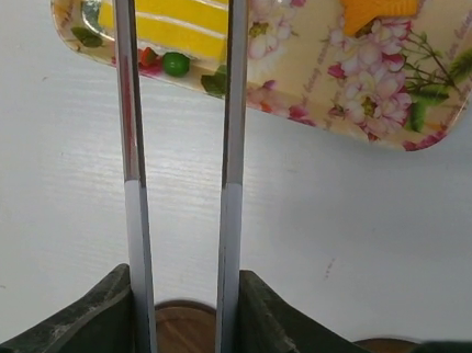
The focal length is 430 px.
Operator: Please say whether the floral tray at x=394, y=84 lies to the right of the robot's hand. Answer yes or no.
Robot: Yes.
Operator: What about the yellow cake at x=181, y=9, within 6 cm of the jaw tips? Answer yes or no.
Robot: No.
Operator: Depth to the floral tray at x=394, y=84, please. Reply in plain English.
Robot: Looks like 21.4 cm.
